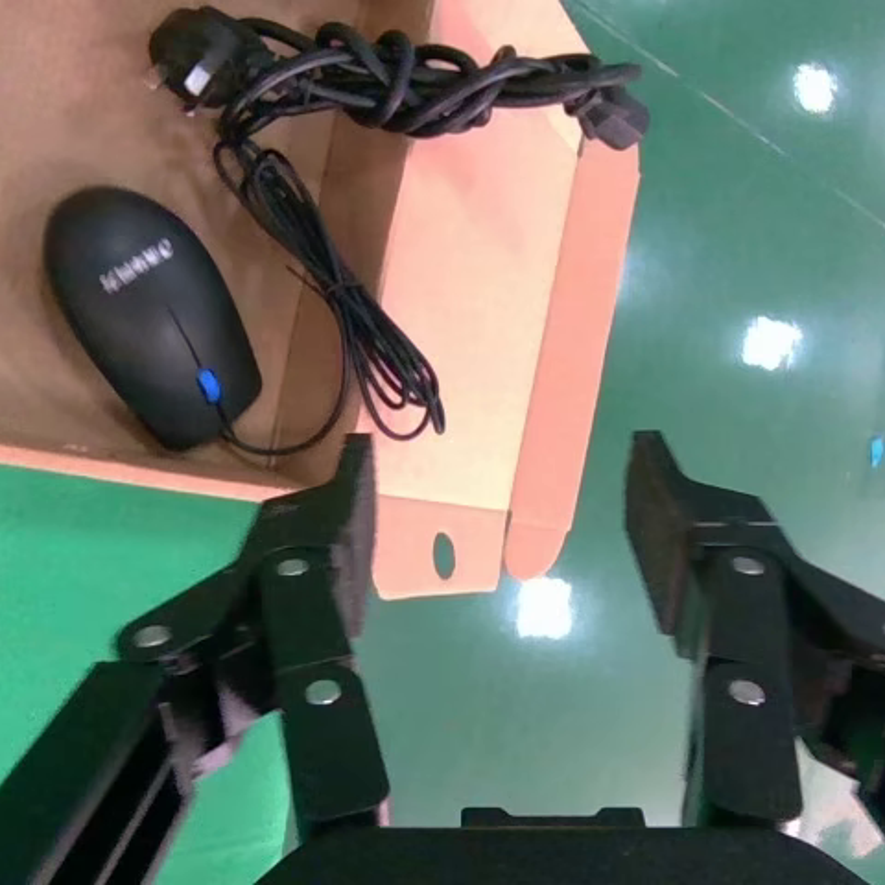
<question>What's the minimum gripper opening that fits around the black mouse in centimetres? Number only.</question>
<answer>6</answer>
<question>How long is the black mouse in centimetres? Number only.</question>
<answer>10</answer>
